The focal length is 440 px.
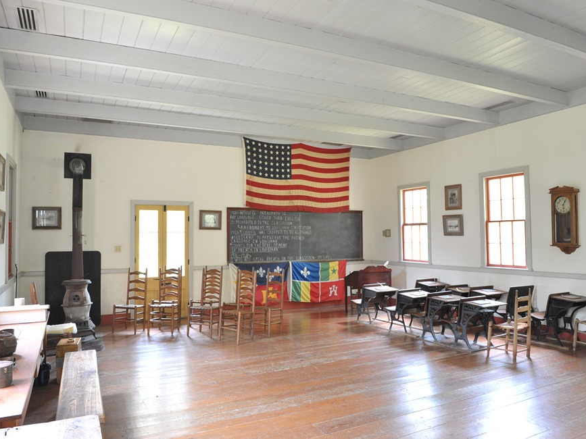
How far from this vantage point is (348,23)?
170 inches

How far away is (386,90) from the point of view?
635 centimetres

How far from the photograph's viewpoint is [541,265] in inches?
269

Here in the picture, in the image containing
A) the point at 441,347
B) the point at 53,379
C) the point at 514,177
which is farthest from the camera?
the point at 514,177

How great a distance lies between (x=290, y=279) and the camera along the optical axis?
9.13m

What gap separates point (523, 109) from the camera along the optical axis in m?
7.10

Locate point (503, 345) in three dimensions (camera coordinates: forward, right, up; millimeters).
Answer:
(6000, 2825, -1690)

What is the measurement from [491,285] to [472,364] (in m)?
2.57

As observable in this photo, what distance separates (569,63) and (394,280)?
535cm

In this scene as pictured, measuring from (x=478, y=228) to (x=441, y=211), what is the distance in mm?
907

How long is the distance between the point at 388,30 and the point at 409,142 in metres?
5.00

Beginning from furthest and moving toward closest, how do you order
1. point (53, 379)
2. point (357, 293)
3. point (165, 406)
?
point (357, 293) > point (53, 379) > point (165, 406)

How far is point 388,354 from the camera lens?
18.8 ft

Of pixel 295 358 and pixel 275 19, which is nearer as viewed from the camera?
pixel 275 19

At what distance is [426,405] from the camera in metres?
4.03

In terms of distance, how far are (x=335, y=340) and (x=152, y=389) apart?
9.48 feet

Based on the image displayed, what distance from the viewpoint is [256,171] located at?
888 centimetres

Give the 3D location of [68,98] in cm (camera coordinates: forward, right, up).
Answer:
(659, -336, 180)

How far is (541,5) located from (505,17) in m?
0.39

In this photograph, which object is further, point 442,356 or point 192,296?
point 192,296

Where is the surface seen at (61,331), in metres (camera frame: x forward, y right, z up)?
(5.32, -2.79, -1.35)

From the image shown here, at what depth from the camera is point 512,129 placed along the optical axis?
7281 millimetres
